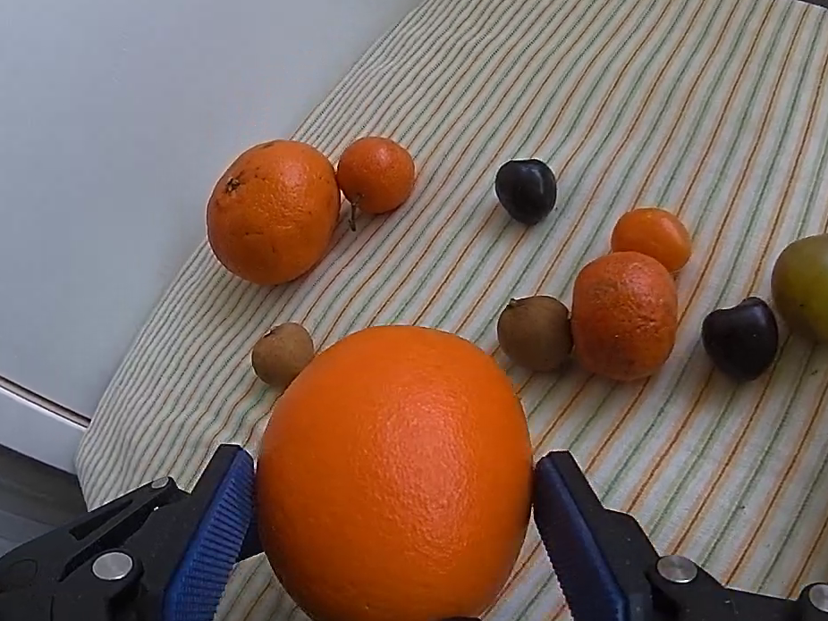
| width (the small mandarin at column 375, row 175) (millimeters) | 37 |
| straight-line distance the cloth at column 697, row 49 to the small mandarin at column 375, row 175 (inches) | 6.5 |
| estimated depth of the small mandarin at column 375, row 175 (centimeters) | 24.2 |
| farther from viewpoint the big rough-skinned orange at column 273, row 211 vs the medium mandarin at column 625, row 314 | big rough-skinned orange |
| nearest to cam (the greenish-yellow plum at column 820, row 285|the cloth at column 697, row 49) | greenish-yellow plum |
